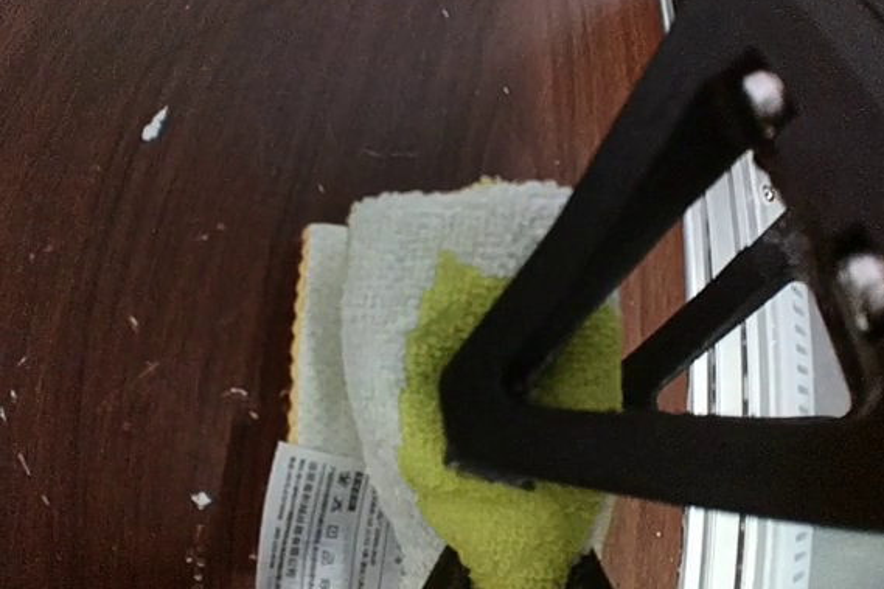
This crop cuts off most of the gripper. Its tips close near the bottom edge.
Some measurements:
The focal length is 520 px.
**Please say if the white tag is on the left or right of the tool.**
left

**How far off is the lime-green towel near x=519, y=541 from the hand's fingertips?**
0.026 metres

